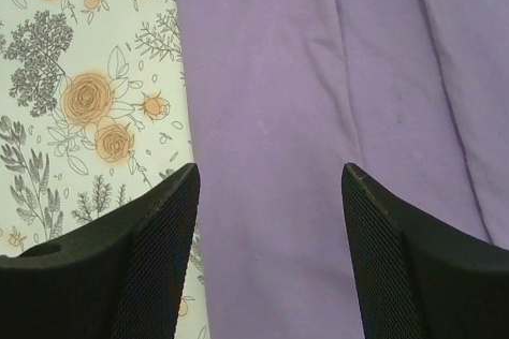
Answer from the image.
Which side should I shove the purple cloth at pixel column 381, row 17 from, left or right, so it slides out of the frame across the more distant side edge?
right
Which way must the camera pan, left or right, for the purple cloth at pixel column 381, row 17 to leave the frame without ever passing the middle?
left
